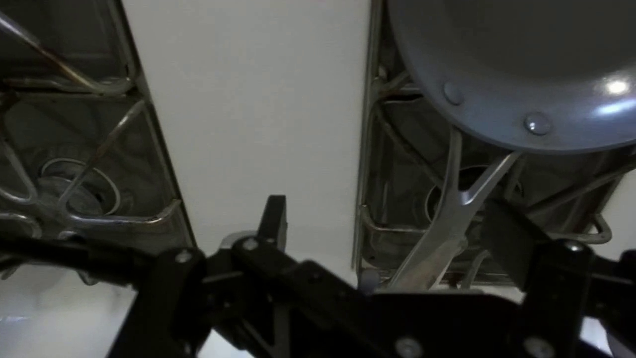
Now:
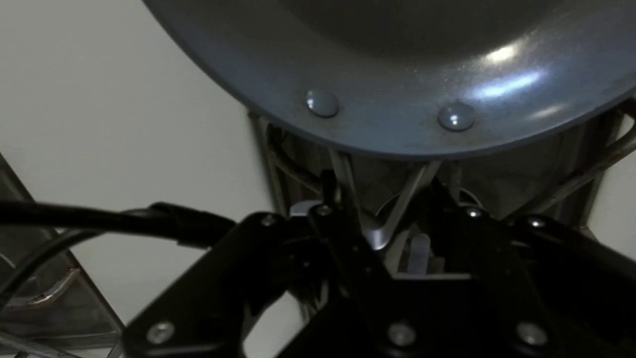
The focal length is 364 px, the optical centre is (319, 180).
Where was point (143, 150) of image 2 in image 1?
[263, 104]
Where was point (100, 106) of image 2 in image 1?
[239, 63]
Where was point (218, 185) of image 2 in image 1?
[315, 140]
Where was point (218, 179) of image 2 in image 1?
[317, 135]
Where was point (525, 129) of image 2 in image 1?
[594, 132]
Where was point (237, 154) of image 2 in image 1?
[339, 117]
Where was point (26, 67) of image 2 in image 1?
[188, 22]
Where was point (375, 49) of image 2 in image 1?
[493, 57]
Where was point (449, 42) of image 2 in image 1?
[547, 59]
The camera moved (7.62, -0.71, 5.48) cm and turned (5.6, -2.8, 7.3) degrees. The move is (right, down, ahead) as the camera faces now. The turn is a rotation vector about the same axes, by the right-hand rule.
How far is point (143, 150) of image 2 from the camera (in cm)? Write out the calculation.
In image 1: (263, 104)
Lens distortion: small
Corrected for the turn = (263, 104) rotated by (-5.6, 2.8, -7.3) degrees = (275, 147)
Parallax in x = 275 - 143 = 132 px
Pixels from centre = 275 - 319 = -44 px
Depth = (focal length * move right - pixels from centre * move ahead) / parallax = (364 * 7.62 - (-44) * 5.48) / 132 = (2773.68 - (-241.12)) / 132 = 3014.8 / 132 = 22.8 cm
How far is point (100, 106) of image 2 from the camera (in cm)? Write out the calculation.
In image 1: (239, 63)
Lens distortion: small
Corrected for the turn = (239, 63) rotated by (-5.6, 2.8, -7.3) degrees = (248, 112)
Parallax in x = 248 - 100 = 148 px
Pixels from centre = 248 - 319 = -71 px
Depth = (focal length * move right - pixels from centre * move ahead) / parallax = (364 * 7.62 - (-71) * 5.48) / 148 = (2773.68 - (-389.08)) / 148 = 3162.76 / 148 = 21.4 cm
